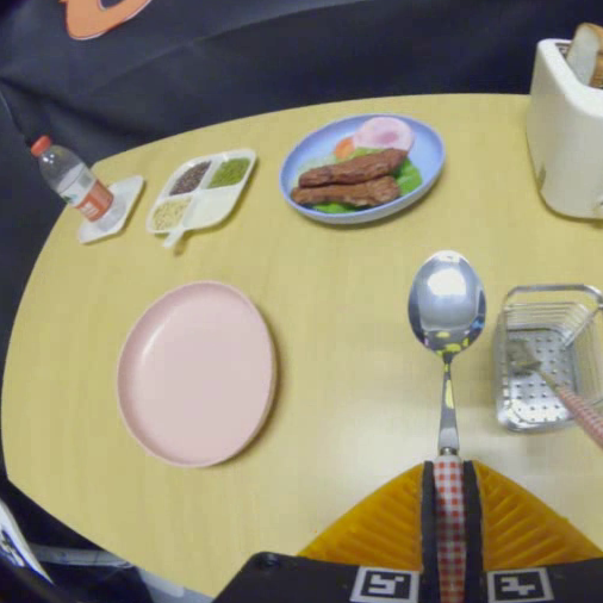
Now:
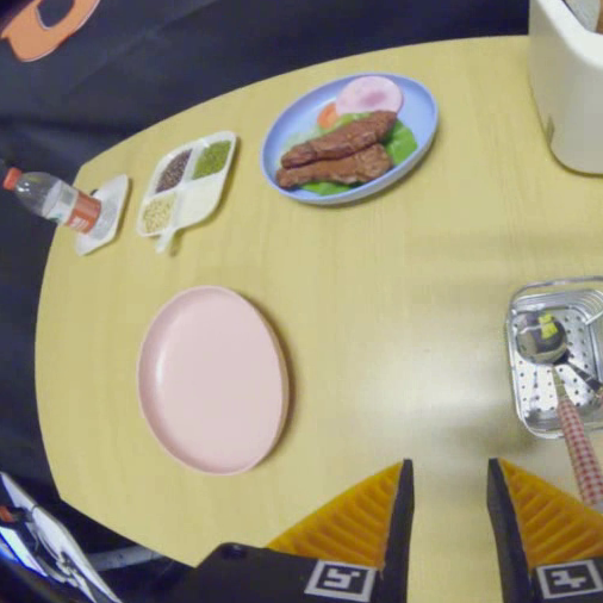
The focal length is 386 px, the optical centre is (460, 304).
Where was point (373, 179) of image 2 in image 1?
[381, 204]
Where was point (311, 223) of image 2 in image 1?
[318, 239]
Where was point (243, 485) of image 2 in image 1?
[210, 479]
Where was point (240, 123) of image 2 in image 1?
[260, 144]
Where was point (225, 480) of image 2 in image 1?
[192, 473]
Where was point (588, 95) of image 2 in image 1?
[576, 141]
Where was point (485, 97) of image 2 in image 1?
[487, 146]
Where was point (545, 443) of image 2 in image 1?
[523, 454]
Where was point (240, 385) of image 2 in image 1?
[225, 380]
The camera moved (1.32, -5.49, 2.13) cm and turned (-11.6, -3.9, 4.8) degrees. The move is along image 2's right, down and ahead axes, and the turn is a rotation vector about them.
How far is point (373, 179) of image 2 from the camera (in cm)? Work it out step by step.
Match in image 1: (381, 204)
Lens distortion: too large to triangulate
Estimated depth ≈ 34.0 cm
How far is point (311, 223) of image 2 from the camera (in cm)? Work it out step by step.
Match in image 1: (318, 239)
Lens distortion: too large to triangulate
Estimated depth ≈ 37.6 cm
